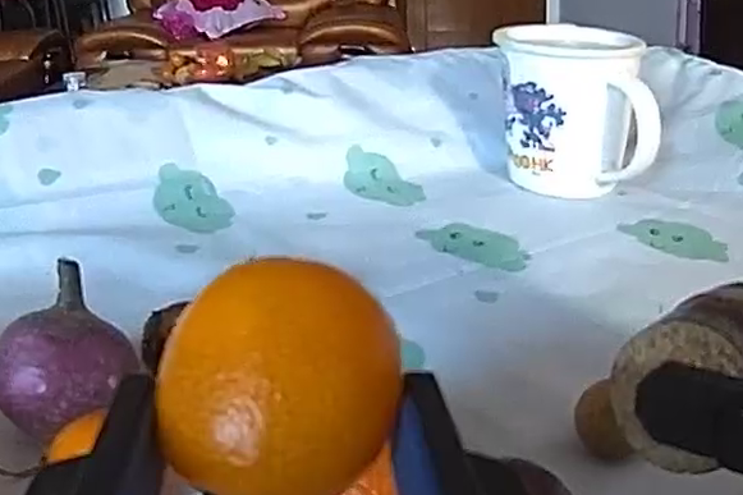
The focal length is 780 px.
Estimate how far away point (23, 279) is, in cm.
38.2
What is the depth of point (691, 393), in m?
0.139
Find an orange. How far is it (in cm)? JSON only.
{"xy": [281, 365], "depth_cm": 10.2}
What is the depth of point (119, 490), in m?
0.088
